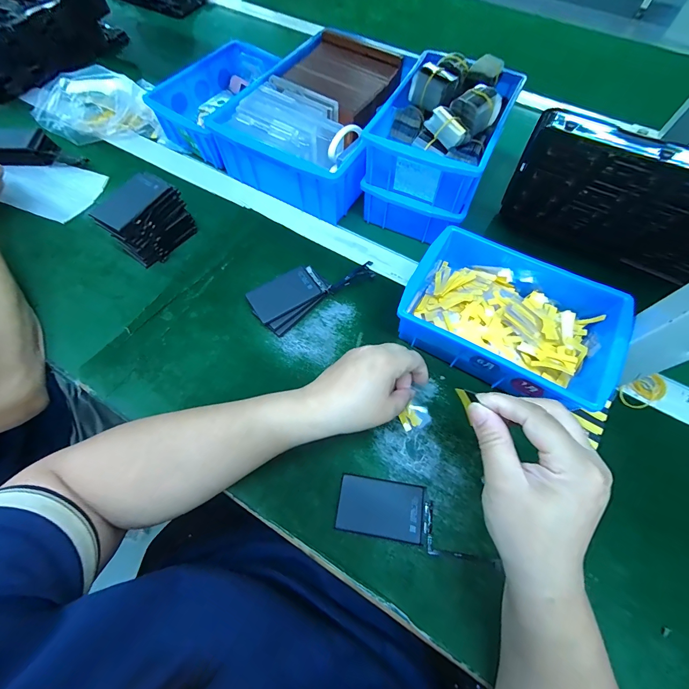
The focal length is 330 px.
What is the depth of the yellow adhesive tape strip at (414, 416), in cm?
33.5
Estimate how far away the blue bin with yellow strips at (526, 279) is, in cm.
35.2
